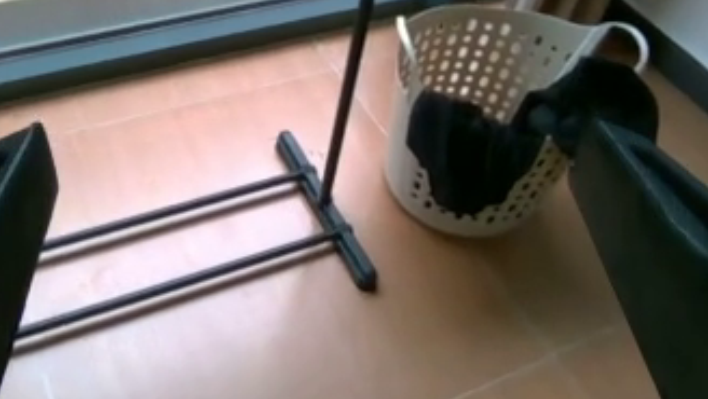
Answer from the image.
Please tell me the depth of point (268, 210) as seen from the camera.
1.40 metres
Tell me if point (139, 26) is nearer to the camera than 2 metres.
yep
Please tell me the depth of point (251, 85) as seen from the camera.
1.63 metres
If I'm looking through this camera, how far away is point (497, 262)?
1.43 metres
I need the actual distance from point (251, 85) to point (7, 39), not the on-screen one.
0.55 metres
How much distance lies between point (195, 264) and point (268, 210), point to point?
0.19 metres
Can you tell how far point (7, 39) is from the camera?
1.44 metres
How far away does point (195, 264) sit from the point where this was shot?
1.29 metres
